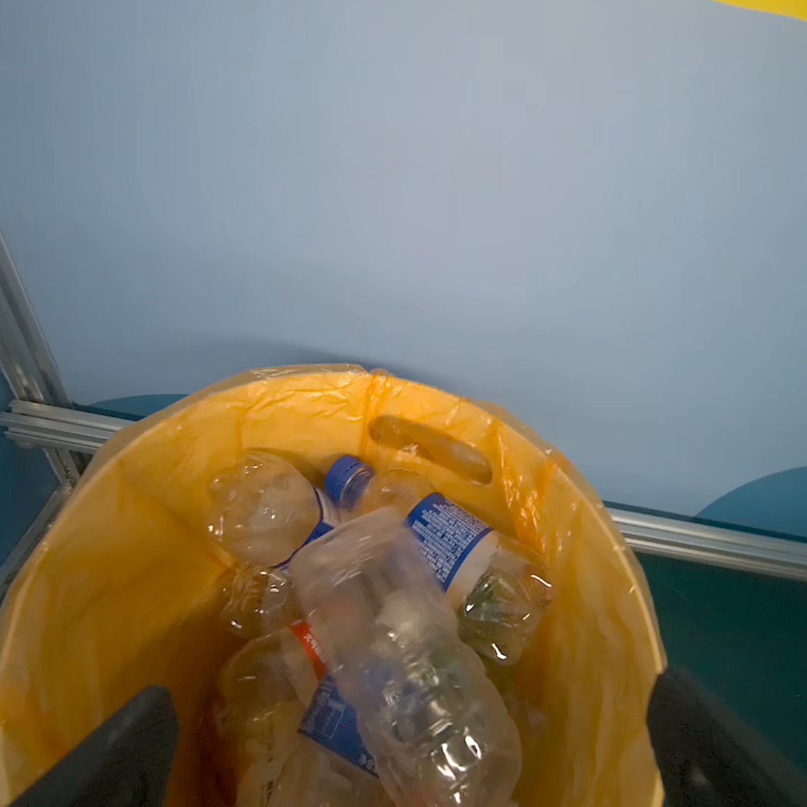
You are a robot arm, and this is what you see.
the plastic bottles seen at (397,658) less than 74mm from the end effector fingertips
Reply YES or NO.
NO
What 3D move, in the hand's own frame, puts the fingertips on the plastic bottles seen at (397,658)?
left 3mm, down 97mm and forward 81mm
